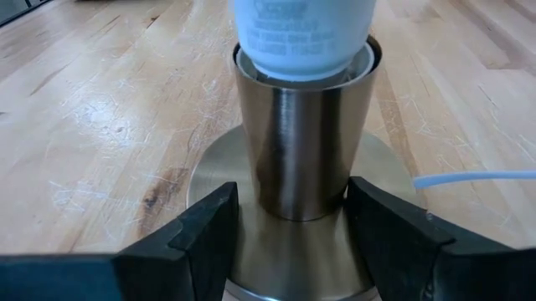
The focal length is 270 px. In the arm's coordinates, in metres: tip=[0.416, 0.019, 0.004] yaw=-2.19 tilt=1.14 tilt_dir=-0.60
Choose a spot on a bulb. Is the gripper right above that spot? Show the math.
Bulb: pixel (302, 36)
Where the gripper would land: (292, 196)
Offset right in the image ≈ 0.000 m
Offset up in the image ≈ -0.007 m (measured in the arm's xy plane; from this camera angle, the point appears above the landing spot)
Image right, in the arm's axes = (cos(yaw), sin(yaw)) = (cos(-2.19), sin(-2.19)) = (-0.580, -0.814)
Image up, in the arm's axes = (-sin(yaw), cos(yaw)) = (0.814, -0.580)
Move = offset right · image right + offset up · image up = 0.000 · (-0.580, -0.814) + (-0.007) · (0.814, -0.580) = (-0.006, 0.004) m
Goal = tip + move = (0.416, 0.019) + (-0.006, 0.004) = (0.410, 0.023) m
Distance to move = √((-0.006)² + 0.004²) = 0.007 m
Lined up (within 0.02 m)? 0.007 < 0.02, so yes
